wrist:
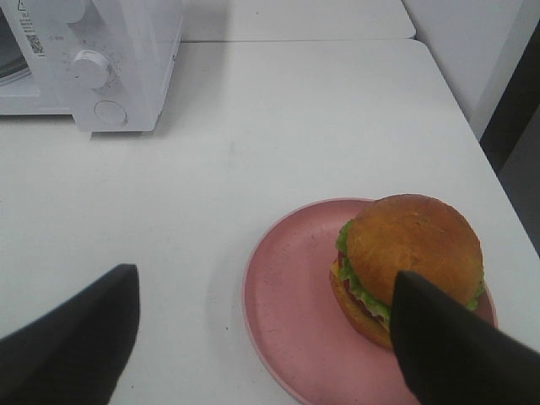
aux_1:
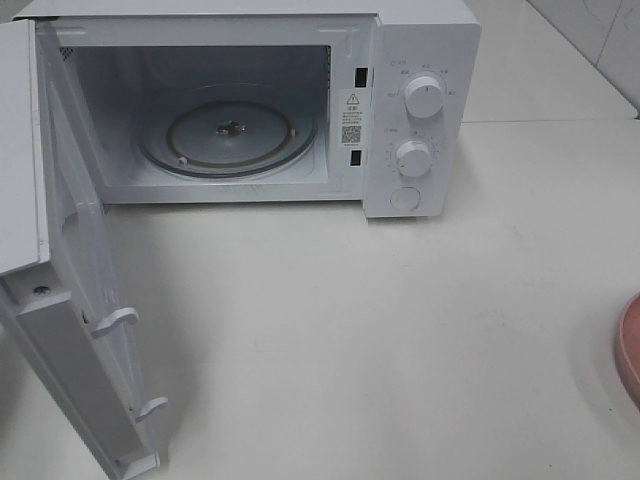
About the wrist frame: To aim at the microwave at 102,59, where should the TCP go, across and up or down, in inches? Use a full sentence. To center the microwave at 102,59 on the tool axis, the gripper moves 6.8 inches to the left and 1.7 inches up.
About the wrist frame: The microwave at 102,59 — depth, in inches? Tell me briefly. The depth at the microwave at 102,59 is 17.4 inches.
